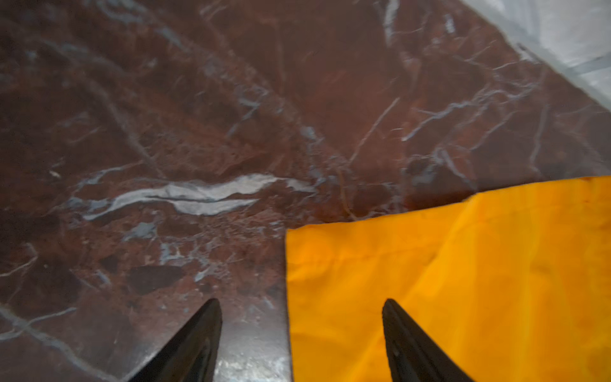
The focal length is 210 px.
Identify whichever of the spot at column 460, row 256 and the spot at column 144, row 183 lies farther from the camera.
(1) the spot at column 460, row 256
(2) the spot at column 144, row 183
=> (1) the spot at column 460, row 256
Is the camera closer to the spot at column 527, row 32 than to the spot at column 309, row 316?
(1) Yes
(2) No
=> (2) No
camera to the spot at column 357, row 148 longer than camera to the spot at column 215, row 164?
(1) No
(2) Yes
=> (2) Yes
